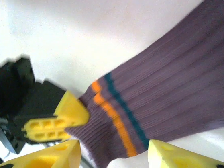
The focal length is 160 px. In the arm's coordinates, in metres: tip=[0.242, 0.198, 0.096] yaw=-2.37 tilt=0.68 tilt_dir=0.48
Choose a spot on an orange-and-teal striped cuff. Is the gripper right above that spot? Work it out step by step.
Orange-and-teal striped cuff: at (119, 115)
Going straight down, the gripper lands at: (165, 106)
Gap right in the picture ≈ -0.046 m
Gap up in the picture ≈ -0.019 m
Picture right, in the arm's axes = (cos(yaw), sin(yaw)) = (cos(-2.37), sin(-2.37)) = (-0.717, -0.697)
Picture up, in the arm's axes = (-sin(yaw), cos(yaw)) = (0.697, -0.717)
Move = gap right × picture right + gap up × picture up = -0.046 × (-0.717, -0.697) + (-0.019) × (0.697, -0.717) = (0.020, 0.046) m
Target = tip + move = (0.242, 0.198) + (0.020, 0.046) = (0.262, 0.244) m
Distance to move = √(0.020² + 0.046²) = 0.050 m
Lined up (within 0.02 m)? 0.050 ≥ 0.02, so no
